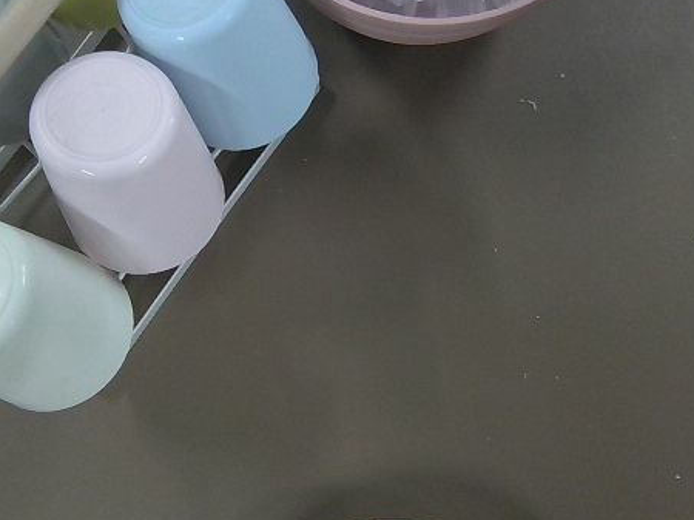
deeper object, the spot at pixel (90,178) vs the spot at pixel (497,121) ... The spot at pixel (497,121).
distance from camera to the spot at pixel (441,155) ... 43.1 cm.
sensor-to-spot at pixel (332,415) distance ... 41.0 cm.
the spot at pixel (471,187) z distance from camera ... 42.9 cm.
range the spot at pixel (380,503) to the spot at pixel (497,121) ... 23.4 cm.
